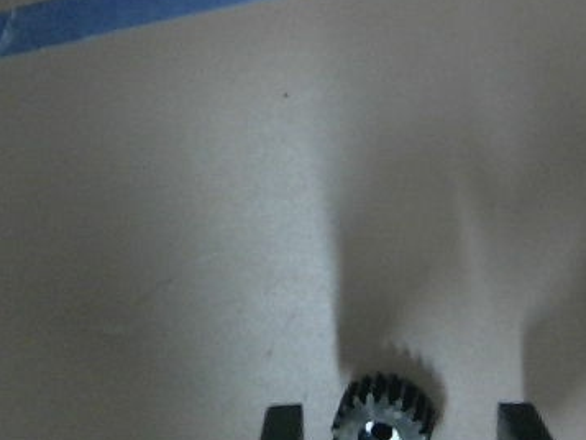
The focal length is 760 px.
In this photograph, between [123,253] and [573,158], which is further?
[123,253]

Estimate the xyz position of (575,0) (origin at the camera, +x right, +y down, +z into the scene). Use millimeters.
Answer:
(55, -43, 144)

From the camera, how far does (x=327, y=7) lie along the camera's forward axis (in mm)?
157

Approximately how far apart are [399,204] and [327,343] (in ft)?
0.122

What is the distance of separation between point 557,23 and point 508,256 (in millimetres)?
49

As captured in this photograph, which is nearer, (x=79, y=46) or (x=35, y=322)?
(x=79, y=46)

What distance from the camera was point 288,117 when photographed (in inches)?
6.50

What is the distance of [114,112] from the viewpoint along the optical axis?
0.575 ft

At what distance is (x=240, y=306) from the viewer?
0.180 meters

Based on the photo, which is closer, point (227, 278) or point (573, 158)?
point (573, 158)

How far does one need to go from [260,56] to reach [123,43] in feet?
0.104

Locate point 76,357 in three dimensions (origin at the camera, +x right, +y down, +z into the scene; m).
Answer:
(-0.053, 0.034, 0.195)

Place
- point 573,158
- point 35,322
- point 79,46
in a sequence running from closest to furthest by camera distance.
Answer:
point 573,158
point 79,46
point 35,322

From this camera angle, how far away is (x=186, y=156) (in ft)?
0.570

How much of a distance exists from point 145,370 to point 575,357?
101 millimetres

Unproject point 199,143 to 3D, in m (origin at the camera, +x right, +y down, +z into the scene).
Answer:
(-0.021, -0.017, 0.172)

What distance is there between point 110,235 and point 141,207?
11mm

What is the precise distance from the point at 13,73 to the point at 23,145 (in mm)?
17

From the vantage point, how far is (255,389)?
18.4 cm

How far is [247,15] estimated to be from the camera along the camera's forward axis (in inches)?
6.36

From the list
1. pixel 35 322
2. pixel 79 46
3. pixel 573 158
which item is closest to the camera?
pixel 573 158

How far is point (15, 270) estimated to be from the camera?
19.3 cm

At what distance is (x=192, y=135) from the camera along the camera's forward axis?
17.2 cm
